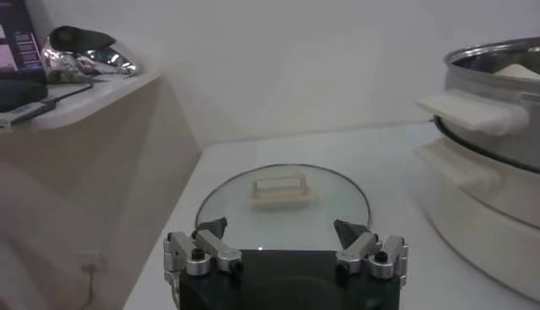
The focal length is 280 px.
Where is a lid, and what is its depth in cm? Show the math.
Location: (280, 202)
Opposite edges: (201, 207), (368, 207)
Apparent size = 368 - 201 = 167 px
Real size ≈ 28.2 cm
Distance from the camera = focal length · real size / apparent size = 280 · 28.2 / 167 = 47.3 cm
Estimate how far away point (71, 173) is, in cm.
78.1
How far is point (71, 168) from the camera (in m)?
0.772
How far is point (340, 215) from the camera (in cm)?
43.3
